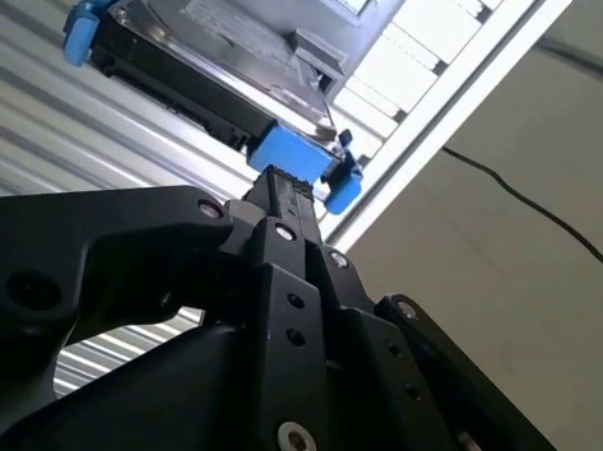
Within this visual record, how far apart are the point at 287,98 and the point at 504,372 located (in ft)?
5.54

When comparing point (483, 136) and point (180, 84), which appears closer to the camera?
point (180, 84)

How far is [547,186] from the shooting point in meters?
1.21

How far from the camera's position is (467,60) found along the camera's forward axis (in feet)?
1.09

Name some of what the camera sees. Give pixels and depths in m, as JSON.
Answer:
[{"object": "disk", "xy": [202, 46], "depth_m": 0.181}]

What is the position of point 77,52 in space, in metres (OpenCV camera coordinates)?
(-0.072, -0.055, 0.155)

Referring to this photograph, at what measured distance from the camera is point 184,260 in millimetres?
106

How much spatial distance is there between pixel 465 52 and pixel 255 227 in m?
0.26

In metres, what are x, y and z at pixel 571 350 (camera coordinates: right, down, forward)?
(0.825, 0.384, 1.609)

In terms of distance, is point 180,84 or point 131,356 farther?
point 131,356

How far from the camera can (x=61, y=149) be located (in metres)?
0.34

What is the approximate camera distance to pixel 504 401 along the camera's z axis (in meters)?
0.10

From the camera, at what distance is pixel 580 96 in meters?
1.06

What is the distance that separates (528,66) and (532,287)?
673 millimetres

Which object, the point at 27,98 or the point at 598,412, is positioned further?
the point at 598,412

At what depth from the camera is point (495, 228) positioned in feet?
4.38

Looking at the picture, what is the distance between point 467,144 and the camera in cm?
113.3

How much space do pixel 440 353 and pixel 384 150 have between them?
0.27 meters
